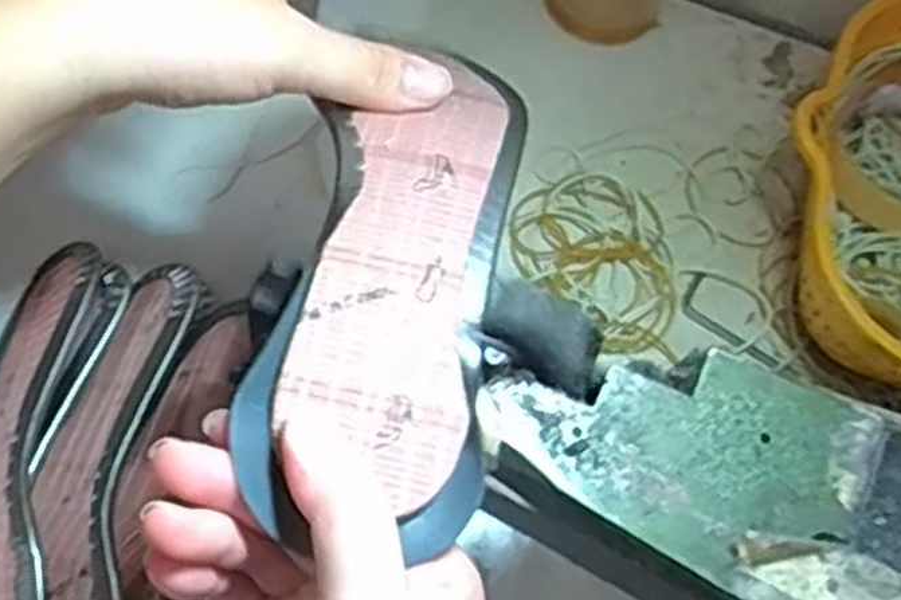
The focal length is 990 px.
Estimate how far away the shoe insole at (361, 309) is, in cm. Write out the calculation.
Endpoints: (466, 59), (406, 566)
Real span ≈ 15.5 cm
Span in pixels = √((466 - 406)² + (566 - 59)²) = 511 px
Depth = focal length × real span / span in pixels = 990 × 15.5 / 511 = 30.0 cm
